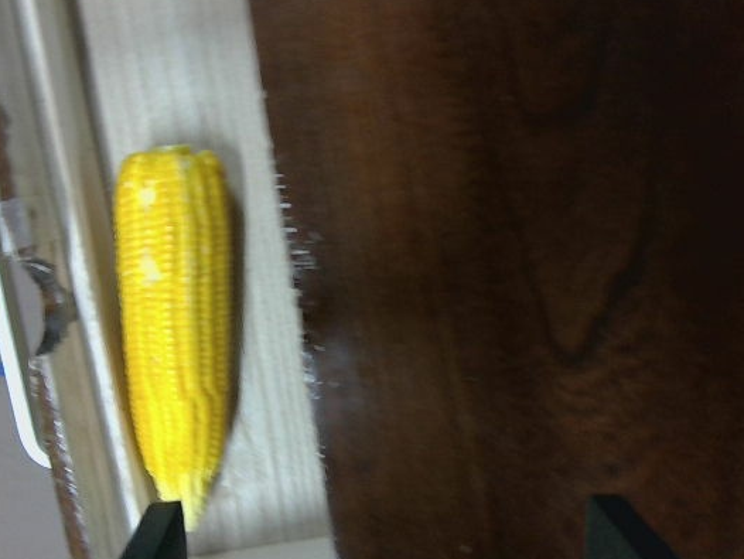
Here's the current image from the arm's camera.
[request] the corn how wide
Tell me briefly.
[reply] Roughly 47 millimeters.
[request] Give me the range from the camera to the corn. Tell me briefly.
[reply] Depth: 284 millimeters.
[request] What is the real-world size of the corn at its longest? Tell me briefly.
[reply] Best guess, 176 millimeters.
